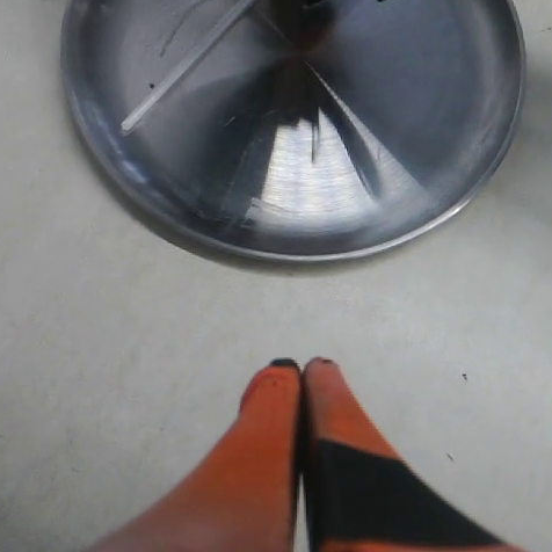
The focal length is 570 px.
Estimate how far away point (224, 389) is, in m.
0.28
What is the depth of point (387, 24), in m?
0.34
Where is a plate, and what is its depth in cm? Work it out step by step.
Position in the image: (440, 100)
Edges: (75, 129), (514, 129)
Size in the image = 514 - 75 = 439 px
Physical size ≈ 24.0 cm
Distance from the camera = focal length * physical size / size in the image = 570 * 24.0 / 439 = 31.2 cm
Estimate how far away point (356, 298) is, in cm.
29.4
